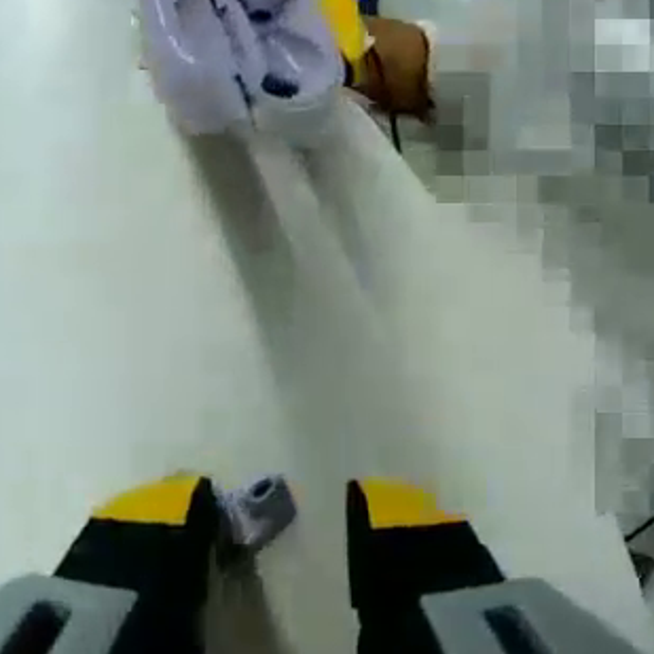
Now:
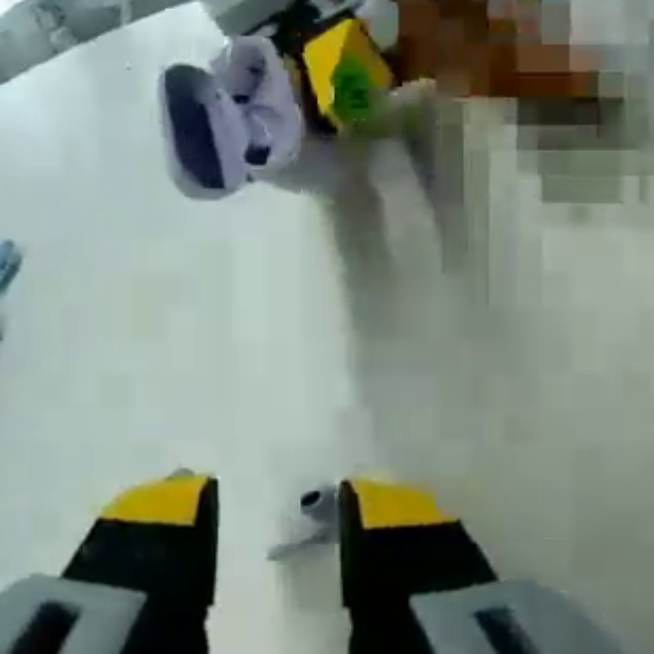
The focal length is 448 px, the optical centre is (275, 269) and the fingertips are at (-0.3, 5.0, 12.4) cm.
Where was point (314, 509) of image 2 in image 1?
[257, 504]
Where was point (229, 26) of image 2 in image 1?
out of view
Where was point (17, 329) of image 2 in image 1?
out of view
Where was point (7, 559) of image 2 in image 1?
out of view
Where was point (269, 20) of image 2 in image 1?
out of view
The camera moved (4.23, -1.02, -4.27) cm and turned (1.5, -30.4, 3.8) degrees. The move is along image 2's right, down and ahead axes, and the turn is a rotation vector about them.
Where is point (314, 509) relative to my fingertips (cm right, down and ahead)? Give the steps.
In image 1: (257, 504)
Lens distortion: noticeable, but triangulation still works here
Without the rotation = (257, 504) rotated by (-1.5, 30.4, -3.8) degrees = (536, 547)
Disparity in x = 536 − 314 = 222 px
Pixels from centre = 536 − 275 = 261 px
Depth = (focal length × move right − pixels from centre × move ahead) ÷ disparity = (448 × 4.23 − 261 × (-4.27)) ÷ 222 = (1895.04 − (-1114.47)) ÷ 222 = 3009.51 ÷ 222 = 13.6 cm
Right of the camera ≈ 1.3 cm
Down from the camera ≈ 8.1 cm
From the fingertips = (right, down, depth) − fingertips = (1.3, 8.1, 13.6) − (-0.3, 5.0, 12.4) = (1.6, 3.1, 1.2) cm
Between the fingers? no
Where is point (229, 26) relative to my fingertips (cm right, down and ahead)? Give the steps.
In image 1: out of view, so can't triangulate
Depth by eye ≈ 21.2 cm
Right of the camera ≈ -2.5 cm
Down from the camera ≈ -13.0 cm
From the fingertips = (right, down, depth) − fingertips = (-2.5, -13.0, 21.2) − (-0.3, 5.0, 12.4) = (-2.2, -18.0, 8.8) cm
Between the fingers? no
